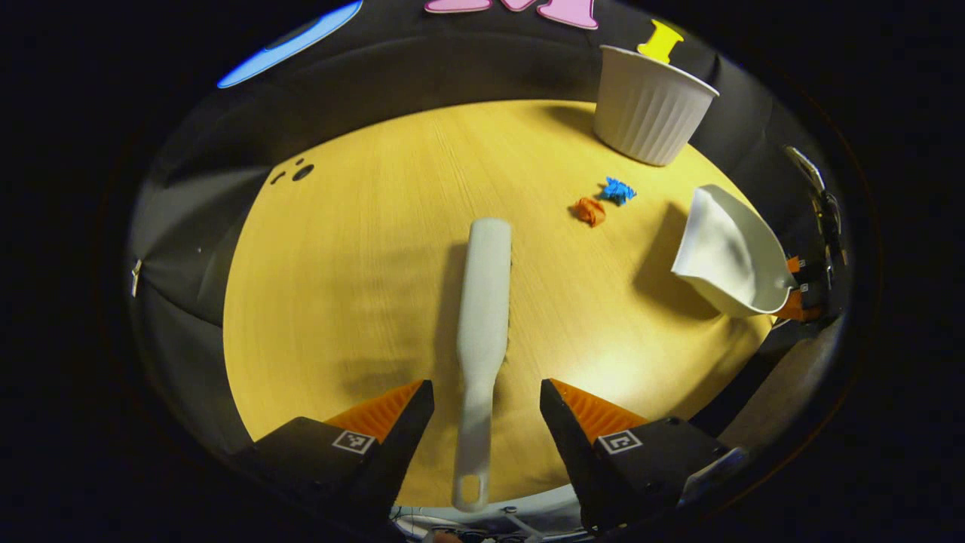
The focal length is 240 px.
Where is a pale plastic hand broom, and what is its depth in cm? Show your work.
Pixel: (482, 317)
Opposite edges: (459, 363), (501, 365)
Size in pixels = √((501 - 459)² + (365 - 363)²) = 42 px
Real size ≈ 2.4 cm
Depth = focal length · real size / size in pixels = 240 · 2.4 / 42 = 13.7 cm
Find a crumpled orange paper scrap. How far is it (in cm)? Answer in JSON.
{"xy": [590, 210], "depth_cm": 21.8}
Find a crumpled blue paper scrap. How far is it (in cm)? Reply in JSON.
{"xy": [618, 191], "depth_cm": 22.9}
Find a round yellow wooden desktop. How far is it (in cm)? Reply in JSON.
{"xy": [354, 264], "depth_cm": 21.7}
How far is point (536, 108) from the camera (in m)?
0.347
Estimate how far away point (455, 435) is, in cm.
15.2
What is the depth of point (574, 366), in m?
0.172
